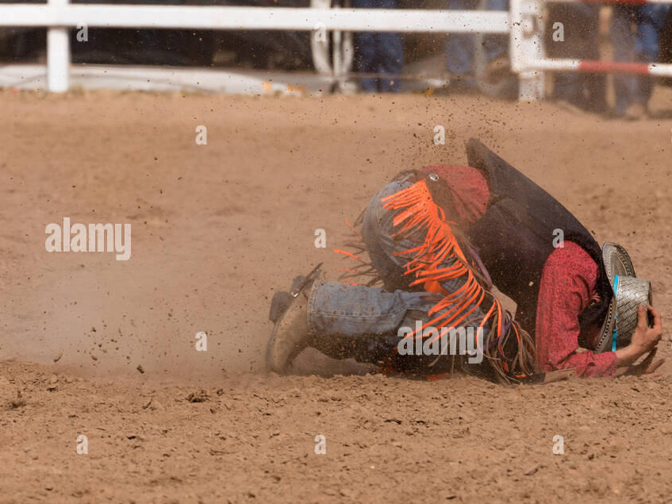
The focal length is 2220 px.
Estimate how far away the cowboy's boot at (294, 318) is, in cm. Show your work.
Edges: (296, 276), (281, 373)
True span ≈ 35.1 cm
Apparent span = √((296 − 281)² + (373 − 276)²) = 98 px
Distance from the camera = focal length × true span ÷ apparent span = 2220 × 35.1 ÷ 98 = 795.1 cm
